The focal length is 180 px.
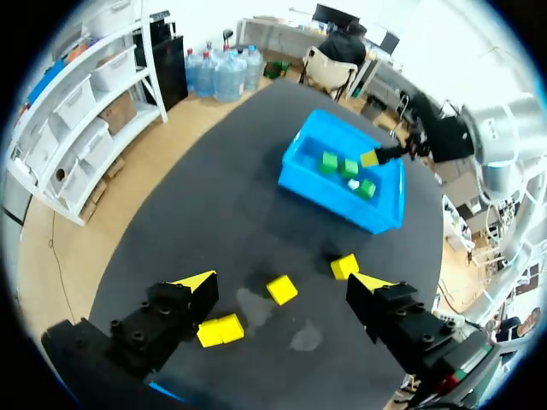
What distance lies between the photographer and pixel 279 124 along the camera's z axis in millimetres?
389

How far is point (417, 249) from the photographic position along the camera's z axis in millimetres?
343

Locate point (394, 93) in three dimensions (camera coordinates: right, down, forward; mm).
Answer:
(1414, -1451, 1582)

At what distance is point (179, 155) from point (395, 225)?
1333mm

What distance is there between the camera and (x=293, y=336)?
0.229m

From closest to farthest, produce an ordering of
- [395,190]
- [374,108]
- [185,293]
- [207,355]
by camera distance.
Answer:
1. [185,293]
2. [207,355]
3. [395,190]
4. [374,108]

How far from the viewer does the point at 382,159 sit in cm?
21.9

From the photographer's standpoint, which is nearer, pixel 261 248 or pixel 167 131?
pixel 261 248

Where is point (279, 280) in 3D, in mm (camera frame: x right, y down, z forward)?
(-4, 98, 234)

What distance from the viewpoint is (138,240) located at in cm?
22.7

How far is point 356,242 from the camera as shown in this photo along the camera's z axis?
31.3cm

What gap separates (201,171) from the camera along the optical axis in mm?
300

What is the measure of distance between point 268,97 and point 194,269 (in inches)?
17.63

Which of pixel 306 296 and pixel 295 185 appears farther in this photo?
pixel 295 185

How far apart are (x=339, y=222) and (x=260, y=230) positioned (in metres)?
0.146

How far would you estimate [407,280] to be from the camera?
1.005 ft

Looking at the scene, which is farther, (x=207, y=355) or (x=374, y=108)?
(x=374, y=108)

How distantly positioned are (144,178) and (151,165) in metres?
0.118

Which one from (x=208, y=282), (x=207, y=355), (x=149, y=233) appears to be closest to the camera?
(x=208, y=282)

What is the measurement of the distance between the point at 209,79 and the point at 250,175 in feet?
4.901

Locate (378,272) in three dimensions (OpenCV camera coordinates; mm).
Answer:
(188, 123, 300)

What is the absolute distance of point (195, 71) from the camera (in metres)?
1.094

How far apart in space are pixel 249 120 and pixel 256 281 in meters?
0.338
